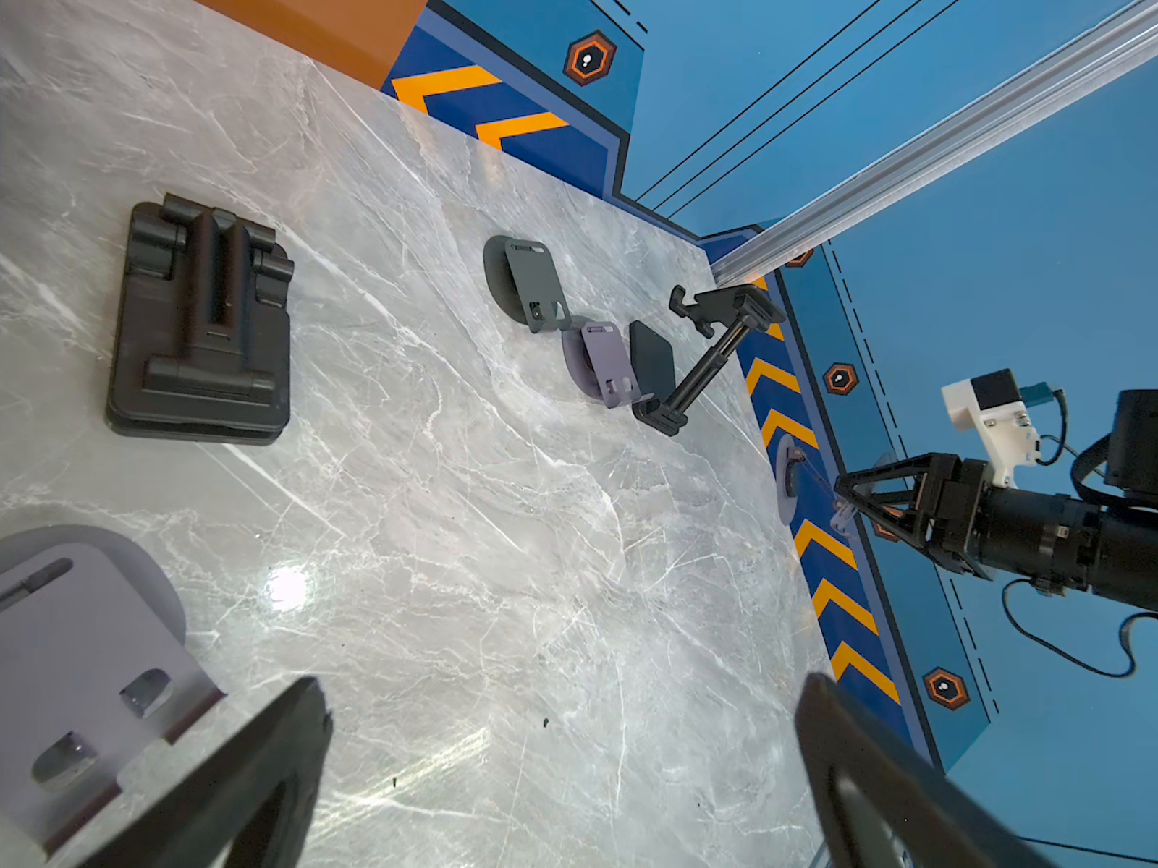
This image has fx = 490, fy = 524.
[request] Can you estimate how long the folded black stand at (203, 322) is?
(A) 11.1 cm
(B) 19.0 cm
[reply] A
